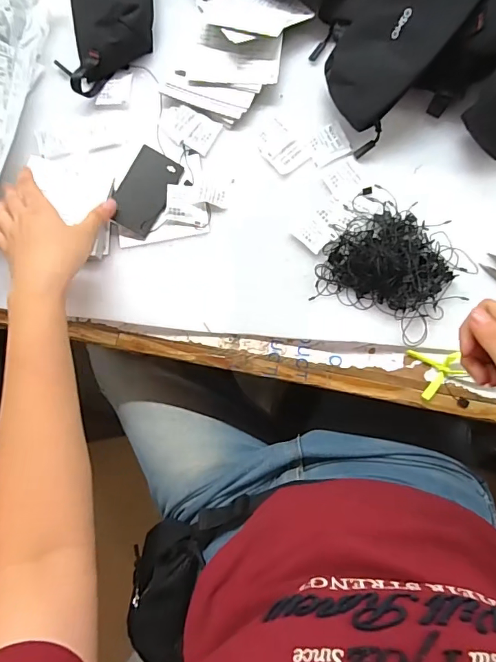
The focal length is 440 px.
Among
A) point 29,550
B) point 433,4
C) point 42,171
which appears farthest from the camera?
point 42,171

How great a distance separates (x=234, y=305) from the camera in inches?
18.21

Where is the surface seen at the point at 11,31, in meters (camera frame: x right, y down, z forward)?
(-0.260, -0.331, 0.509)

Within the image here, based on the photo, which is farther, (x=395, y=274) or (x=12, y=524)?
(x=395, y=274)

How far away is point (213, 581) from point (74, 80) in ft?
1.76

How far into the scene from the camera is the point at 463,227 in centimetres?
43.5

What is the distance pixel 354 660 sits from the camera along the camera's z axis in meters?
0.22

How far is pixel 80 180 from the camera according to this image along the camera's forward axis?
0.49 meters

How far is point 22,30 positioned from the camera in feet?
1.70

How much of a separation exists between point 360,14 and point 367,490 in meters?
0.47

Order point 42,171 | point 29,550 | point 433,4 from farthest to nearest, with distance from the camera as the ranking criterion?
1. point 42,171
2. point 433,4
3. point 29,550

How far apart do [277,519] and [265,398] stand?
808mm

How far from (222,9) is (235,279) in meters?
0.31

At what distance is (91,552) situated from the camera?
0.34m

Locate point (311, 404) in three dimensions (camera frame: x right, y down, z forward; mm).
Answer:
(173, 197, 1151)

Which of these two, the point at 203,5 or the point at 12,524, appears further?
the point at 203,5

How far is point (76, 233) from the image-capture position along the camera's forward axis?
0.43 meters

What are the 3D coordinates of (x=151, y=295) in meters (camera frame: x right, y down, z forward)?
(-0.103, -0.038, 0.480)

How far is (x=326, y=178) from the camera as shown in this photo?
46.2cm

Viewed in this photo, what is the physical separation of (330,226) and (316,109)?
0.14 metres

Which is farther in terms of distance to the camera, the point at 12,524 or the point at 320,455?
the point at 320,455

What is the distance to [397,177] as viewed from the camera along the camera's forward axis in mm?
454

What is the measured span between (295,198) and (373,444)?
0.28 meters
